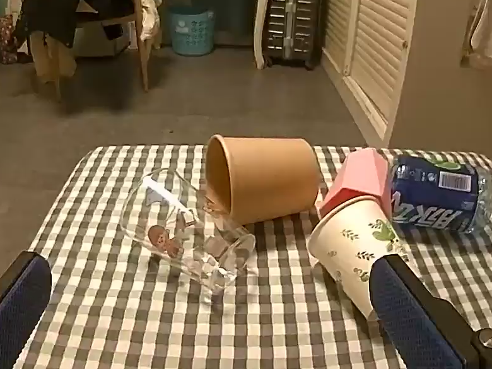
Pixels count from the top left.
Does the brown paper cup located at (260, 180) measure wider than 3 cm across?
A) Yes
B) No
A
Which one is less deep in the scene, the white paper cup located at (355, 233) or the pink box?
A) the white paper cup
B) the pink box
A
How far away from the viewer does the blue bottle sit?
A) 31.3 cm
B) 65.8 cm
A
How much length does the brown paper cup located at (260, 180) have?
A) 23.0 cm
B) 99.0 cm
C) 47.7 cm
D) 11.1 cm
D
